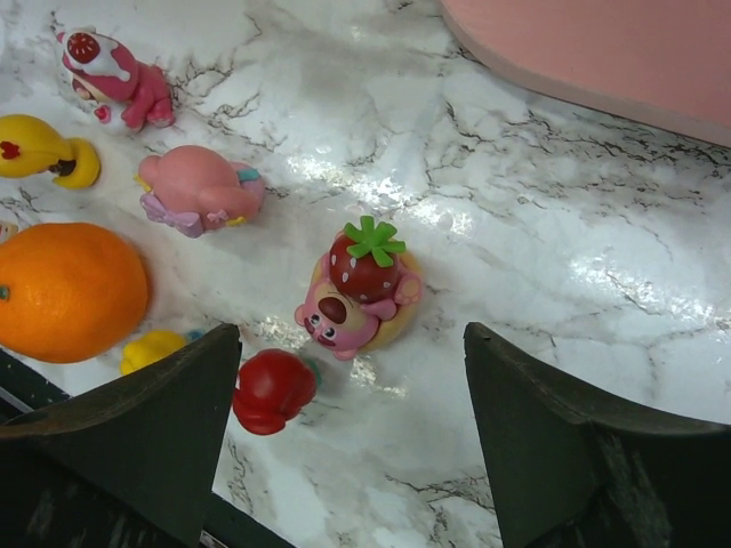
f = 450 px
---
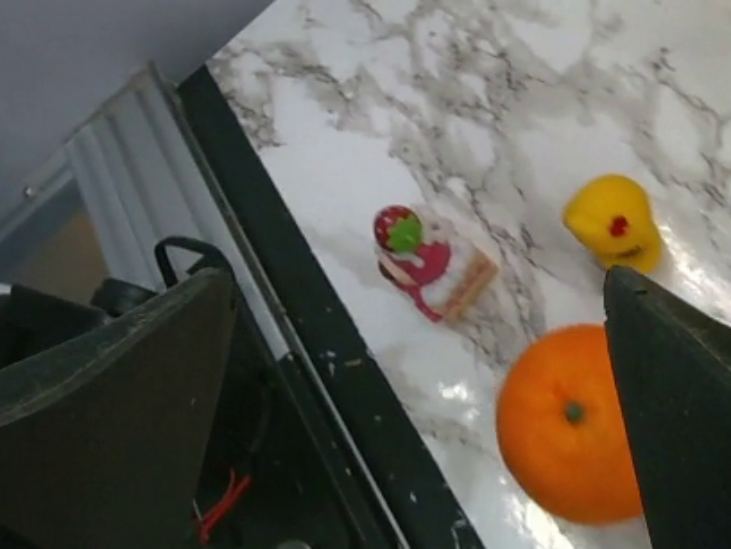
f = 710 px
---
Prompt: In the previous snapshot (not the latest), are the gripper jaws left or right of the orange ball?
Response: right

